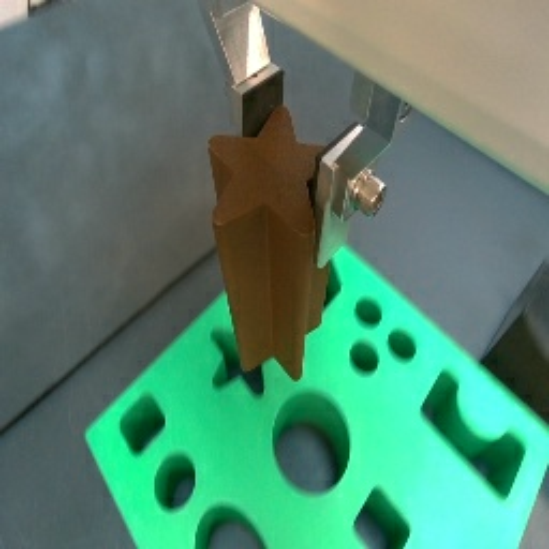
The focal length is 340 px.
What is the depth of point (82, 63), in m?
0.294
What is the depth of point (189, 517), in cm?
20.9
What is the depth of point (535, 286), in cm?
28.4
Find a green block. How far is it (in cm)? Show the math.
Position in the image: (429, 449)
Endpoints: (119, 398), (515, 398)
Size in pixels = 515 - 119 = 396 px
True size ≈ 29.1 cm
Depth = focal length × true size / size in pixels = 340 × 29.1 / 396 = 25.0 cm
